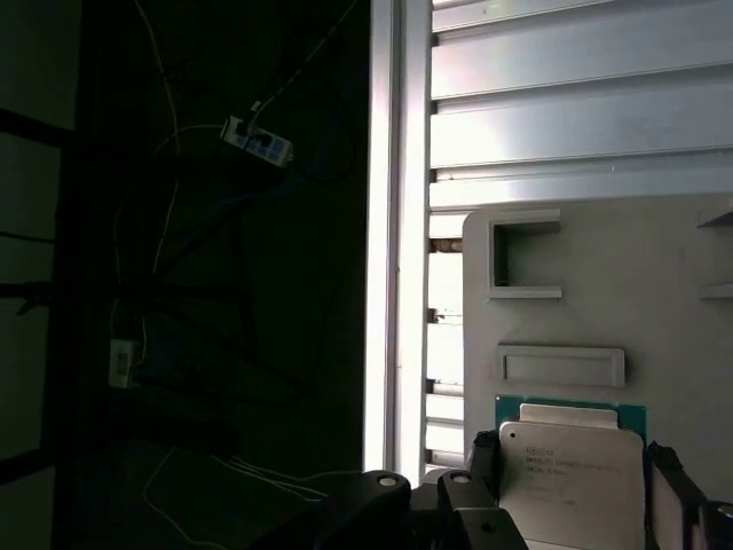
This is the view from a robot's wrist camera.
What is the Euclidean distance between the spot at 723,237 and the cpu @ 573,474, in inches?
4.0
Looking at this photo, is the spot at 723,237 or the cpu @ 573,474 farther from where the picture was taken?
spot at 723,237
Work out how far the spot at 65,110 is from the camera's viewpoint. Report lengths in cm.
123.2
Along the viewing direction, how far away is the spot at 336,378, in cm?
108.5
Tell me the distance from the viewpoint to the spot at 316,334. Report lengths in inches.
43.5
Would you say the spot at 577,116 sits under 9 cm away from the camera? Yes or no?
no
